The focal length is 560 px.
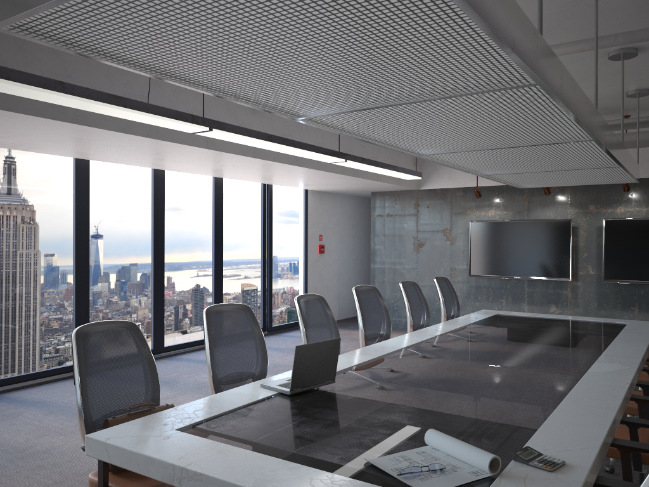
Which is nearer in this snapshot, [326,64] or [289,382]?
[326,64]

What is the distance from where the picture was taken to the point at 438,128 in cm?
354

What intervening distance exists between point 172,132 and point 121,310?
114 inches

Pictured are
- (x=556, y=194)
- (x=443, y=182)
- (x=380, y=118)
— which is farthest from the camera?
(x=443, y=182)

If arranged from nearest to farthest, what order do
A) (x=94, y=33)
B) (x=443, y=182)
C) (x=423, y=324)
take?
1. (x=94, y=33)
2. (x=423, y=324)
3. (x=443, y=182)

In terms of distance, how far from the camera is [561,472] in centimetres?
208

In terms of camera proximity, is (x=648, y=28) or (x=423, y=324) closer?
(x=648, y=28)

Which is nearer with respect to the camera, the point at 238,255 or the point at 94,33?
the point at 94,33

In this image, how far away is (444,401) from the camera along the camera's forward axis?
119 inches

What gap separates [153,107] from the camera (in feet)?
12.7

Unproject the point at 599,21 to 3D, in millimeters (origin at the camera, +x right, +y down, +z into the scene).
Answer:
(2187, -1759, 4464)

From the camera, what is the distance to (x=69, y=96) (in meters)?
3.36

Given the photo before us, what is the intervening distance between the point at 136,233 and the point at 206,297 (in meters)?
1.58

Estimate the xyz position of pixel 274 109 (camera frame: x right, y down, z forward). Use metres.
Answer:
(-0.27, -0.72, 3.02)

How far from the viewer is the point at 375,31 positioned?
190cm

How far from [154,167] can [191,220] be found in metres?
1.17

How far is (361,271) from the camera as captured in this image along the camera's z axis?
40.0 feet

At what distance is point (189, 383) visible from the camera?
632 cm

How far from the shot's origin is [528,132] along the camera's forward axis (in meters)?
3.67

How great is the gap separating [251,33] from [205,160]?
4.82 metres

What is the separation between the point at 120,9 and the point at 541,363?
3.47 m

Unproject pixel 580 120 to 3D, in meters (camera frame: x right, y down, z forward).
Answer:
(1.47, -0.70, 3.23)

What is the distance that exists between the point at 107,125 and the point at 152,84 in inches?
26.0
